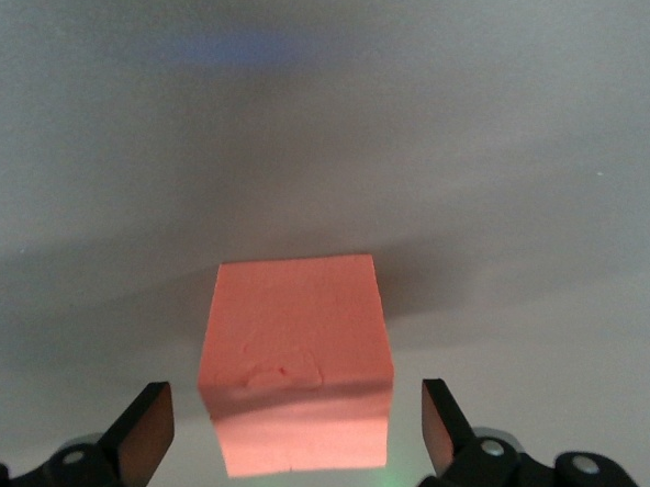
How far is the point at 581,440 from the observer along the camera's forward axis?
0.877 feet

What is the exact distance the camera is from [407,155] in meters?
0.145

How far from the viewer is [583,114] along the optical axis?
0.454 feet

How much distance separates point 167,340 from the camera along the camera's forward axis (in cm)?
19.6

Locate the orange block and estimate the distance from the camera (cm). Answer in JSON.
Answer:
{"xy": [298, 360], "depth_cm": 13.6}

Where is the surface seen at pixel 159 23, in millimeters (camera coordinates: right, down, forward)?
(-46, -62, 117)

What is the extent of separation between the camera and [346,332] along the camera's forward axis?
14.3cm

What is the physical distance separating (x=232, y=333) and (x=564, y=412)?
0.695 ft

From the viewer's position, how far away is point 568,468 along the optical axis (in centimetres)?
9.7

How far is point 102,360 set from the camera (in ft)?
0.663

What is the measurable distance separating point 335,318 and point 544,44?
4.25 inches

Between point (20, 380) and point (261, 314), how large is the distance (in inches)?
5.74

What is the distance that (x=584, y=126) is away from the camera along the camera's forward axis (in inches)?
5.55

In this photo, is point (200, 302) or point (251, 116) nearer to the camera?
point (251, 116)

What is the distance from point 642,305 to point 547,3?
150 mm

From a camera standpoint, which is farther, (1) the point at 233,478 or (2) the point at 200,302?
(1) the point at 233,478

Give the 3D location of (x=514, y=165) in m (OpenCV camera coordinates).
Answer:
(0.067, -0.028, 0.148)

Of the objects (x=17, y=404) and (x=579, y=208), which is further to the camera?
(x=17, y=404)
